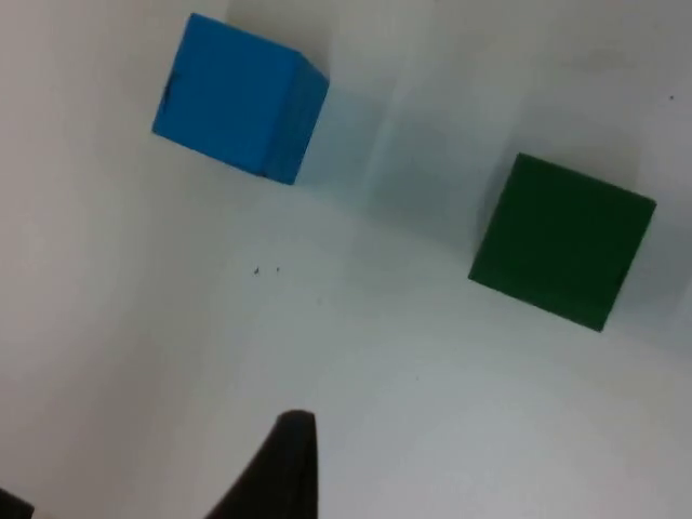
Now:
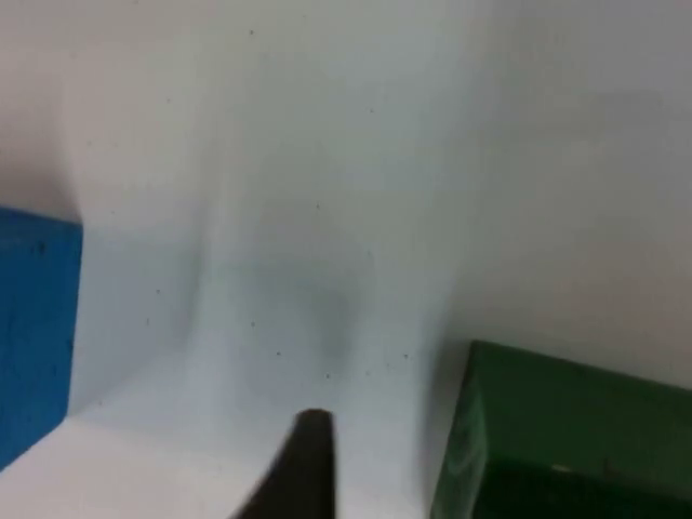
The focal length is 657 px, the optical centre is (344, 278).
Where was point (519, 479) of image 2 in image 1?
[527, 167]
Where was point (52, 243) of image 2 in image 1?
[320, 80]
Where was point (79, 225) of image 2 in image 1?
[328, 81]
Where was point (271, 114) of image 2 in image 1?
[436, 37]
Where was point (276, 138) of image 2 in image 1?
[436, 49]
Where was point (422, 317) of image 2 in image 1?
[491, 148]
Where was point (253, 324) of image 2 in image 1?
[403, 142]
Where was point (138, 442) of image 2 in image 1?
[329, 199]
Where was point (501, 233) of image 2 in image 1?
[537, 109]
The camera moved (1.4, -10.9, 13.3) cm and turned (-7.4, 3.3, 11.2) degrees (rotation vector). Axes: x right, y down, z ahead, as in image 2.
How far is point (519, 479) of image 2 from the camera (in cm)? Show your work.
In image 1: (527, 167)
Lens distortion: small
Corrected for the turn = (527, 167) rotated by (7.4, -3.3, -11.2) degrees = (459, 49)
Shift in y = 49 - 479 = -430 px
Pixels from centre = 49 - 278 = -229 px
Depth = (focal length * move down - pixels from centre * move ahead) / shift = (657 * (-10.9) - (-229) * 13.3) / (-430) = (-7161.3 - (-3045.7)) / (-430) = -4115.6 / (-430) = 9.6 cm
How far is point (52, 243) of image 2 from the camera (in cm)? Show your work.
In image 1: (320, 80)
Lens distortion: small
Corrected for the turn = (320, 80) rotated by (7.4, -3.3, -11.2) degrees = (231, -5)
Shift in y = -5 - 243 = -248 px
Pixels from centre = -5 - 278 = -283 px
Depth = (focal length * move down - pixels from centre * move ahead) / shift = (657 * (-10.9) - (-283) * 13.3) / (-248) = (-7161.3 - (-3763.9)) / (-248) = -3397.4 / (-248) = 13.7 cm
